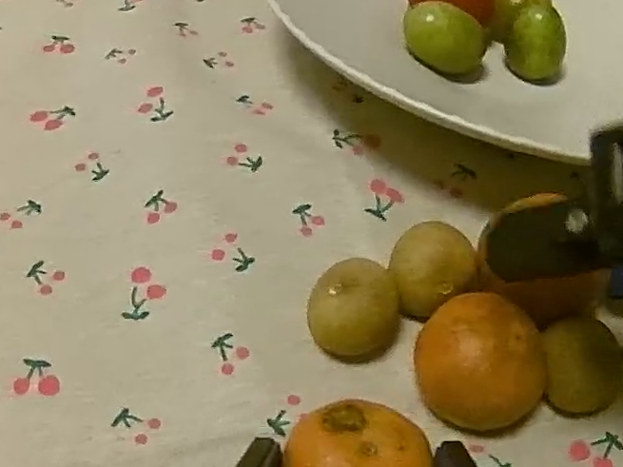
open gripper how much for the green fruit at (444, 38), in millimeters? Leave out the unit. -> 35
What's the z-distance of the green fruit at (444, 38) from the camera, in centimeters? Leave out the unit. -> 26.4
